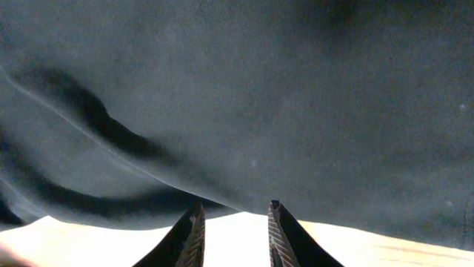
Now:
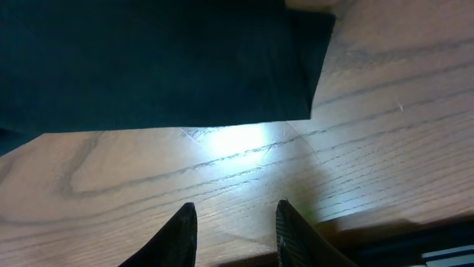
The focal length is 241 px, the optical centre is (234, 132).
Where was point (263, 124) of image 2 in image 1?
hidden
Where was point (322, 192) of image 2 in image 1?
out of view
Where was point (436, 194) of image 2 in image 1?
out of view
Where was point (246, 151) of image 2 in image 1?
hidden
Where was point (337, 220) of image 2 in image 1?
out of view
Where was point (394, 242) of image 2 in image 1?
out of view
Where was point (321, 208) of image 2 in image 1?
out of view
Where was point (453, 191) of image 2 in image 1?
out of view
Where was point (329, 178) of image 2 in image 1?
out of view
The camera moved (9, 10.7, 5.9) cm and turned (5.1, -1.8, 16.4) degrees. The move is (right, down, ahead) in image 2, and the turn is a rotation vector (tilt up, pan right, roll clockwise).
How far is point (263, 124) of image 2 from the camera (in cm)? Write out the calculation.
Match in image 1: hidden, so can't triangulate
Estimated depth ≈ 16.5 cm
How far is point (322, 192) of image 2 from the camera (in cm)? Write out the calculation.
Match in image 1: out of view, so can't triangulate
Estimated depth ≈ 19.3 cm
